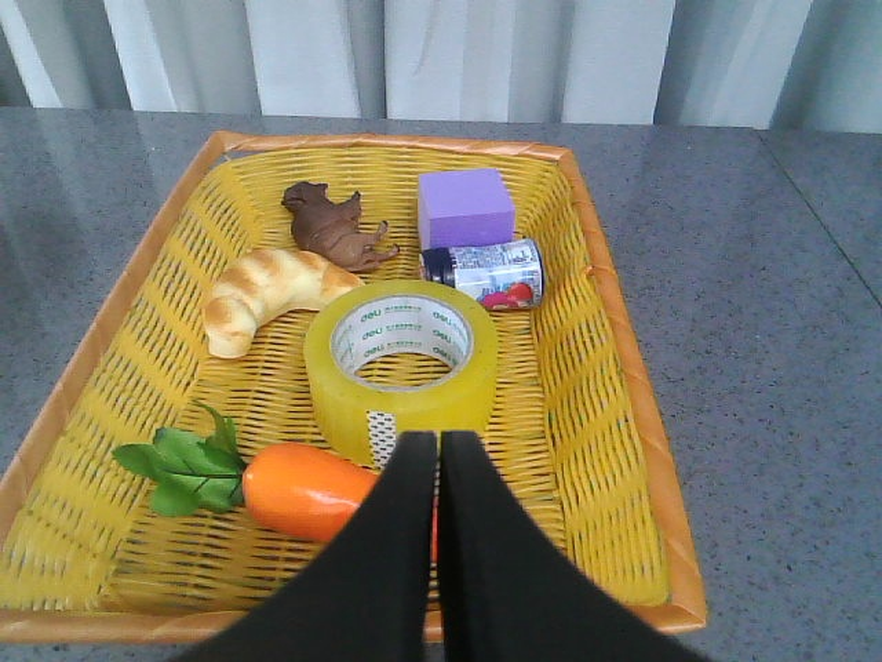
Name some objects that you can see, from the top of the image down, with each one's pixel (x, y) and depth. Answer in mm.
1. purple cube: [458, 207], 465 mm
2. brown toy animal: [320, 225], 495 mm
3. small silver can: [509, 276], 444 mm
4. croissant: [263, 284], 428 mm
5. yellow tape roll: [361, 419], 349 mm
6. yellow tray: [575, 430], 369 mm
7. orange carrot: [298, 490], 320 mm

